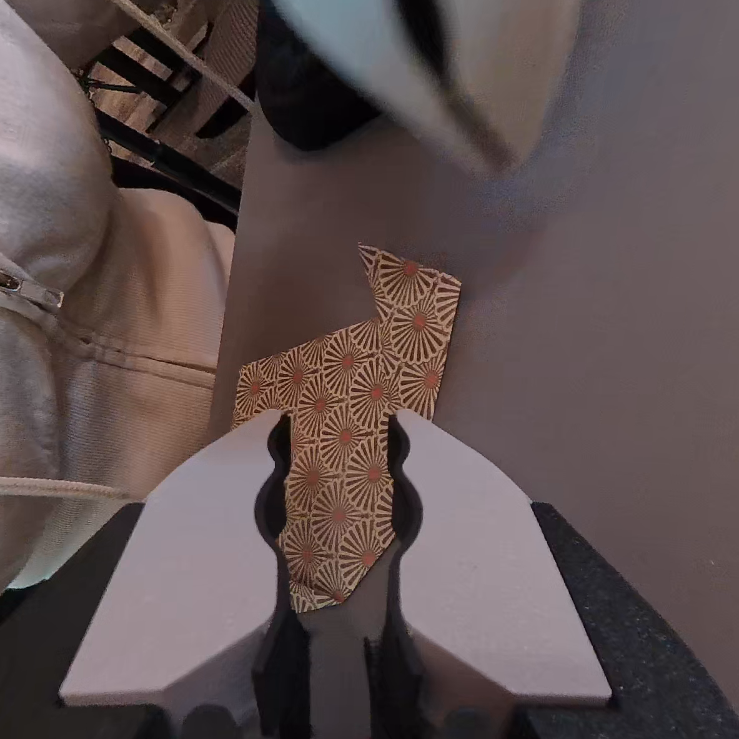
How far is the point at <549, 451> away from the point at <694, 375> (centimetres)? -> Approx. 3.2cm
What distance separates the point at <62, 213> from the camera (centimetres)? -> Approx. 22.1cm
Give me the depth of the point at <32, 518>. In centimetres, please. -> Approx. 21.3cm
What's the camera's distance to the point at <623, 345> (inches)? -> Approx. 4.5in
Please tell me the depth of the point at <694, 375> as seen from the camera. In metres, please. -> Approx. 0.103m
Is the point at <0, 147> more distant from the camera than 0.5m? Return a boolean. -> False
